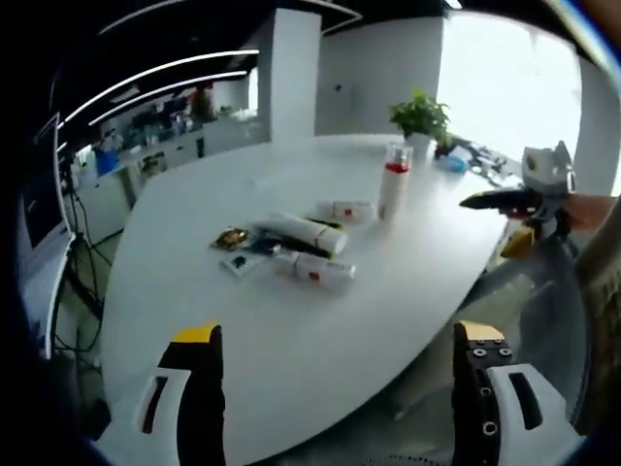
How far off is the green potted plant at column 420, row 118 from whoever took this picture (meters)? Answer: 0.843 m
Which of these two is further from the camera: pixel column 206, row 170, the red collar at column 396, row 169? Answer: Pixel column 206, row 170
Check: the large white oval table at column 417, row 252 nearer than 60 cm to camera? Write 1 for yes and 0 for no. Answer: 1
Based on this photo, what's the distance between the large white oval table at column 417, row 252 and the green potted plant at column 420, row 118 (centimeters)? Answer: 85.7 cm
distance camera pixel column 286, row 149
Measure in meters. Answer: 0.922 m
